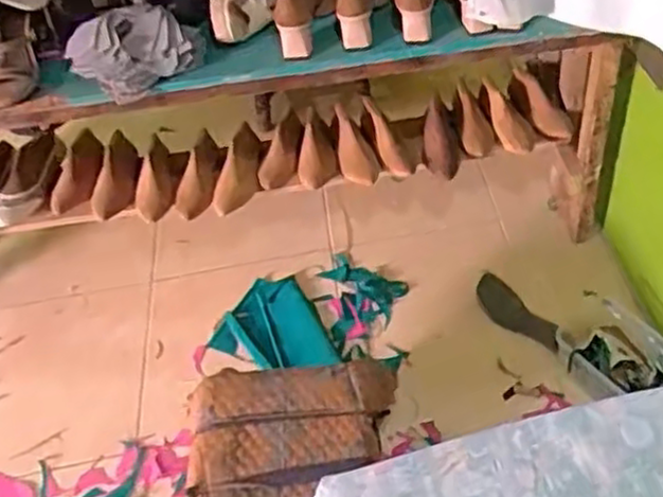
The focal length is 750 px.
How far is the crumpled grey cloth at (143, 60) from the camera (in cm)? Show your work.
Opposite edges: (74, 73), (172, 13)
Physical size ≈ 18.5 cm
Size in pixels = √((172 − 74)² + (73 − 13)²) = 115 px
Depth = focal length × physical size ÷ size in pixels = 750 × 18.5 ÷ 115 = 120.7 cm
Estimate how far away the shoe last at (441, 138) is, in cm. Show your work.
Opposite edges: (434, 95), (449, 180)
Physical size ≈ 18.5 cm
Size in pixels = √((449 − 434)² + (180 − 95)²) = 86 px
Depth = focal length × physical size ÷ size in pixels = 750 × 18.5 ÷ 86 = 161.3 cm
